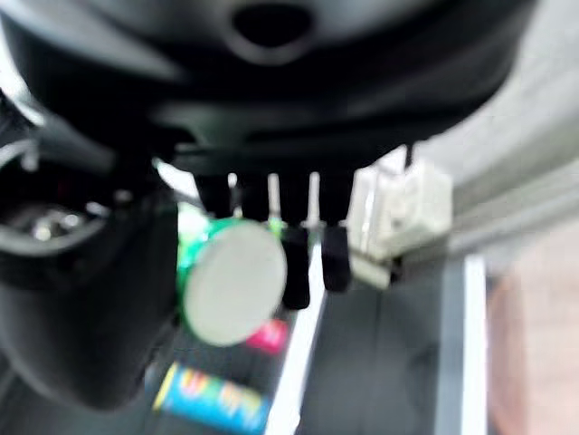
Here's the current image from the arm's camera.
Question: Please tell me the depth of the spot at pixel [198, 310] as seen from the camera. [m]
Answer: 0.085

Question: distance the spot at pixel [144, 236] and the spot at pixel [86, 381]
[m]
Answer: 0.037

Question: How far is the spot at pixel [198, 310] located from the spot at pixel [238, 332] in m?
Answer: 0.018

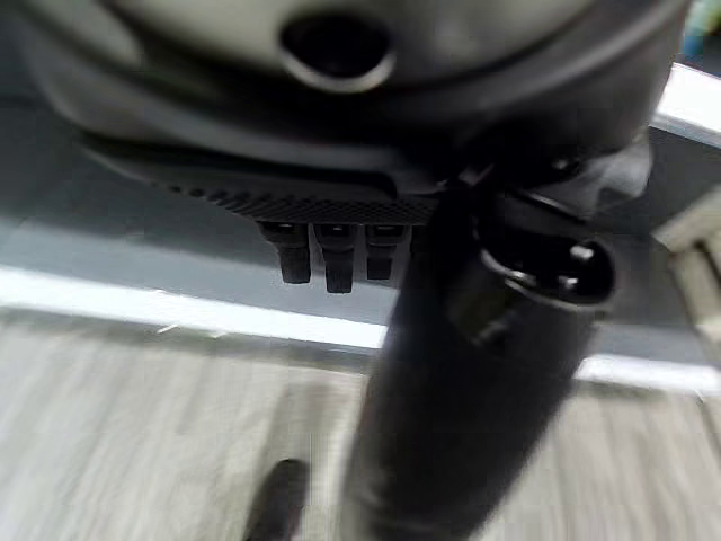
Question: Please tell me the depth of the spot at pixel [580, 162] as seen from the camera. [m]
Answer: 0.061

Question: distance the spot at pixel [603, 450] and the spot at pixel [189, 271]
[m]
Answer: 0.750

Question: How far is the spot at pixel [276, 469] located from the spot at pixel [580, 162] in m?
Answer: 0.547

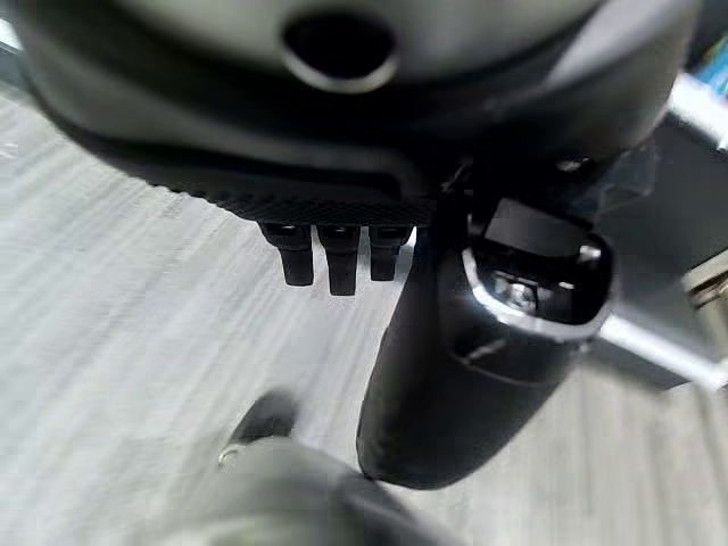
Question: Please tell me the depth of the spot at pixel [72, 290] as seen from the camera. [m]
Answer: 0.488

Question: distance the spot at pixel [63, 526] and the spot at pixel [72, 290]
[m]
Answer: 0.296

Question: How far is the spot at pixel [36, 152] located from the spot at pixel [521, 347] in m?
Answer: 0.795

